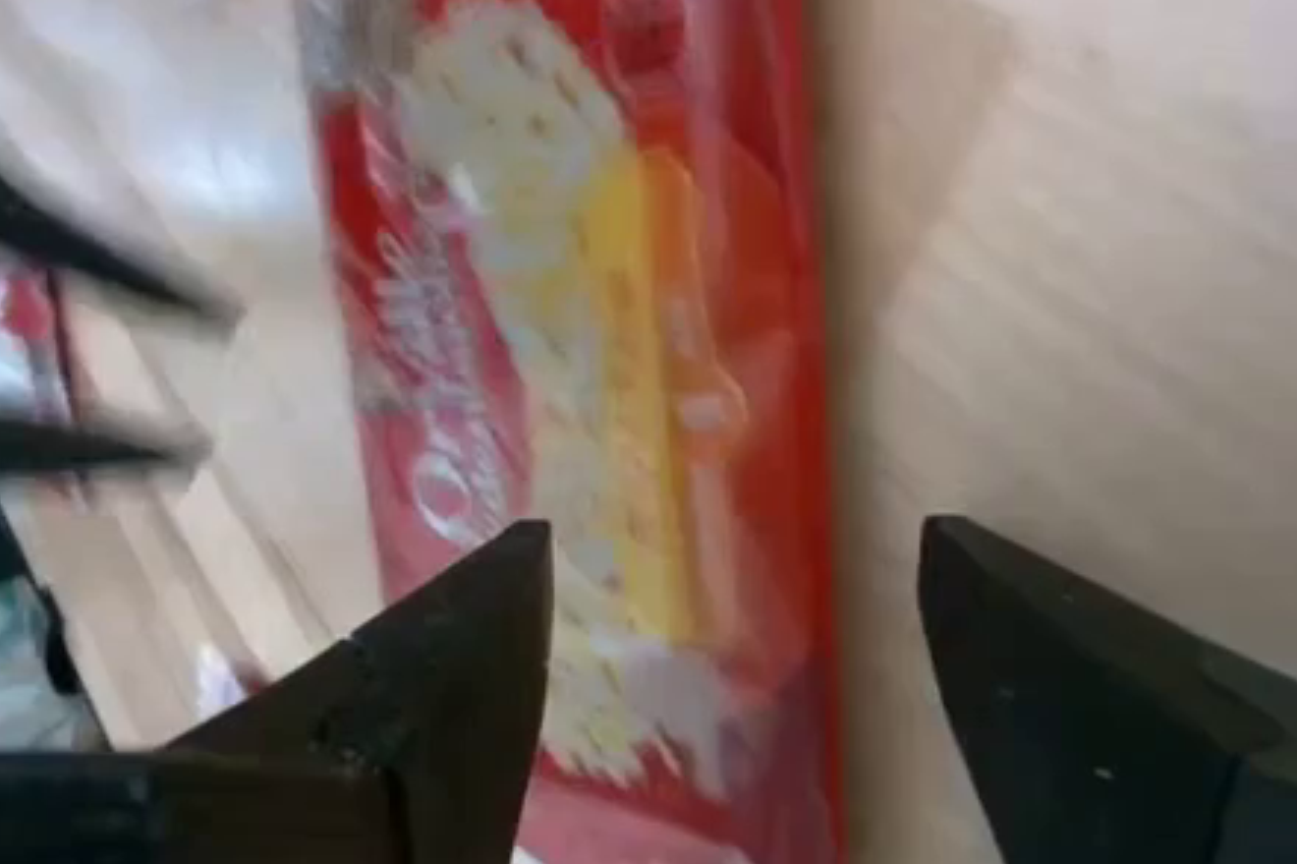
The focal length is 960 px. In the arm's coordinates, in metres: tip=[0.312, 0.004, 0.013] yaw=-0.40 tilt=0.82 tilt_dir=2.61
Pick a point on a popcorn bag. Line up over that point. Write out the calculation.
Popcorn bag: at (549, 22)
Going straight down, the gripper lands at: (784, 532)
Error right in the picture ≈ -0.036 m
Error up in the picture ≈ 0.061 m
Picture right, in the arm's axes = (cos(yaw), sin(yaw)) = (cos(-0.40), sin(-0.40)) = (0.921, -0.389)
Picture up, in the arm's axes = (-sin(yaw), cos(yaw)) = (0.389, 0.921)
Move = error right * picture right + error up * picture up = -0.036 * (0.921, -0.389) + 0.061 * (0.389, 0.921) = (-0.009, 0.070) m
Goal = tip + move = (0.312, 0.004) + (-0.009, 0.070) = (0.303, 0.074) m
Distance to move = sqrt((-0.009)^2 + 0.070^2) = 0.071 m
Lined up before the move (within 0.02 m)? 0.071 >= 0.02, so no
